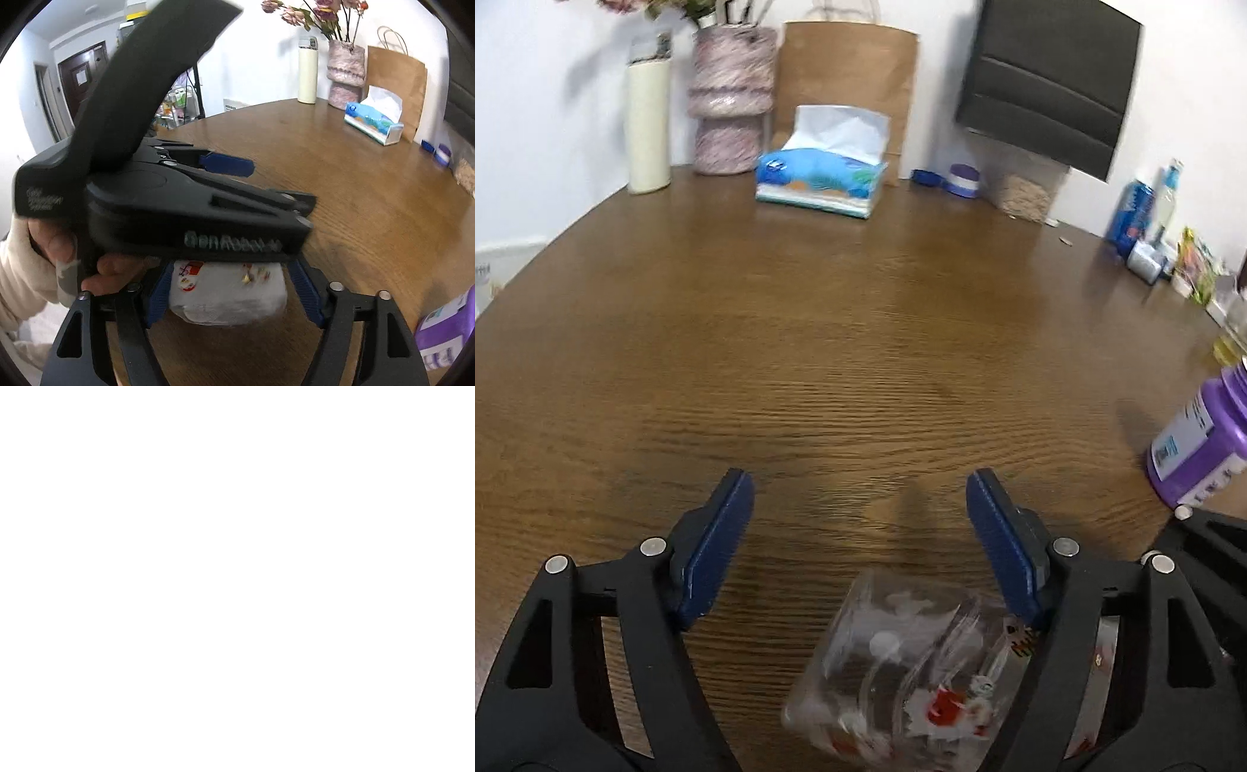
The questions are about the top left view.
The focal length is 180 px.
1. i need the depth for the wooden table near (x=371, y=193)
about 187 mm
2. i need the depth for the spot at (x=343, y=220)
about 163 mm
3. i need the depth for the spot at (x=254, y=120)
about 366 mm
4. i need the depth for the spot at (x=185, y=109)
about 1524 mm
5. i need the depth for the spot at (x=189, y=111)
about 1557 mm
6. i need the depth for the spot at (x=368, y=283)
about 112 mm
